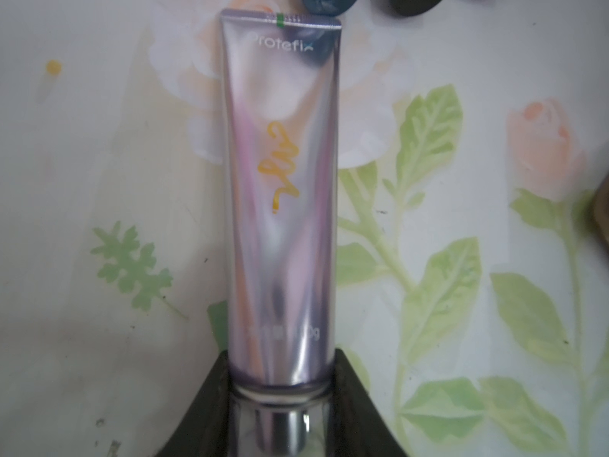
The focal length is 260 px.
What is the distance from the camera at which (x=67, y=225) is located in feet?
0.297

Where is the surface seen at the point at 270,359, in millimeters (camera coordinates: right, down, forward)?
(-11, 37, 78)

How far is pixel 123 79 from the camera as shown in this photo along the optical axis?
0.321ft

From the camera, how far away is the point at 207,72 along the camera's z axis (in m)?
0.104

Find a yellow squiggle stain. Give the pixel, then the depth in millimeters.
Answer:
[280,168], 89 millimeters

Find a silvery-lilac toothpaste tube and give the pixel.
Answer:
(282, 236)

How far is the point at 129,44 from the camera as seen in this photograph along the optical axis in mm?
99

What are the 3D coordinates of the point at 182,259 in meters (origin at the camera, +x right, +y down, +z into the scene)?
(-0.048, 0.011, 0.097)

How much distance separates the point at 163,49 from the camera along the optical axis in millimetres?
102

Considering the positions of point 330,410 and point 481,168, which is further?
point 481,168

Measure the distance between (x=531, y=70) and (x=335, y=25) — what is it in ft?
0.327

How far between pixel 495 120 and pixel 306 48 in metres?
0.094

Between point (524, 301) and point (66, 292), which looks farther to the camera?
point (524, 301)

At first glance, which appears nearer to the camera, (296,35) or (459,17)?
(296,35)

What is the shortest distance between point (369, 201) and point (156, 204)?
86 millimetres

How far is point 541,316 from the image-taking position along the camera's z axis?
0.400 feet

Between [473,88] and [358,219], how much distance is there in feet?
0.269

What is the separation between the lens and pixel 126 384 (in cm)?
9.0

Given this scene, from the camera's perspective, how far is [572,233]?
0.421 ft
